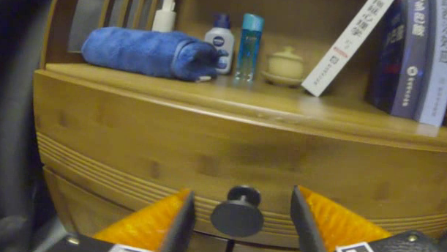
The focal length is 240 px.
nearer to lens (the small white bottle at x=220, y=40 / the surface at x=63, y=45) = the surface at x=63, y=45
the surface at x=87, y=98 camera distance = 20 cm
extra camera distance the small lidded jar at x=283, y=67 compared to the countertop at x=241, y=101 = 19 cm
